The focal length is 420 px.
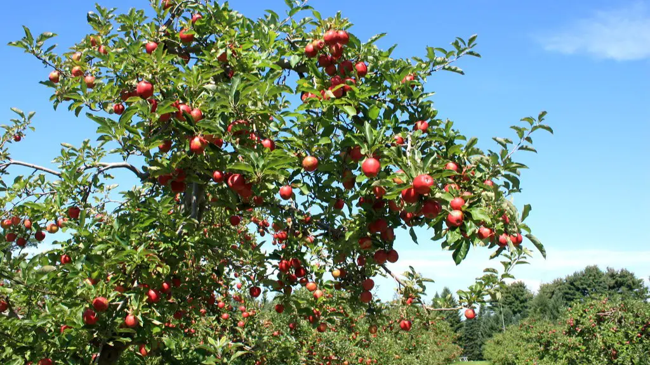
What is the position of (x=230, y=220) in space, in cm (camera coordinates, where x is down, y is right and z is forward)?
(41, -103, 465)

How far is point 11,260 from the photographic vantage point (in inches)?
147

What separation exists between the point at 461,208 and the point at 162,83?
2.58m

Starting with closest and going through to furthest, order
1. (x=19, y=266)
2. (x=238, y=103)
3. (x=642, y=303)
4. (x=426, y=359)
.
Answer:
(x=238, y=103), (x=19, y=266), (x=642, y=303), (x=426, y=359)

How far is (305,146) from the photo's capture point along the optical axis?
3365mm

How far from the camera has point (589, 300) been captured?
15070mm

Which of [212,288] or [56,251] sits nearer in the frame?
[56,251]

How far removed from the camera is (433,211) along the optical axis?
2740 millimetres

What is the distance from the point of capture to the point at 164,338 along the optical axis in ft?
11.3

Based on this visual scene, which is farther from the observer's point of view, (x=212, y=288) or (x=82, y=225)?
(x=212, y=288)

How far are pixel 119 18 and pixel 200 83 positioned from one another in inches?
70.5

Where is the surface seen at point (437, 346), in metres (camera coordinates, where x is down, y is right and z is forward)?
(10.81, 7.40, 27.84)

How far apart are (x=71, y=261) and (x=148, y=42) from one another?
2.25 meters

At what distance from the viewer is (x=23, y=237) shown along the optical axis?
4.85 metres

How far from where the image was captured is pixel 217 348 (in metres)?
4.48

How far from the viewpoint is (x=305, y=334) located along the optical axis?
8.83 meters

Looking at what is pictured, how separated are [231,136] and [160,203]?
3.01ft

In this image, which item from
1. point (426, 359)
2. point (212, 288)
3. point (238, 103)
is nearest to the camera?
point (238, 103)

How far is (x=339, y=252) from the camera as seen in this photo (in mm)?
3941

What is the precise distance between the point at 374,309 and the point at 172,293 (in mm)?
2014

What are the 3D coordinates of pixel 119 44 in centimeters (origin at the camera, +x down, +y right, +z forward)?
(-133, -197, 406)

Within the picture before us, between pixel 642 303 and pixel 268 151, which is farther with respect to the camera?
pixel 642 303

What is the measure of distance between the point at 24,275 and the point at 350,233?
266 centimetres
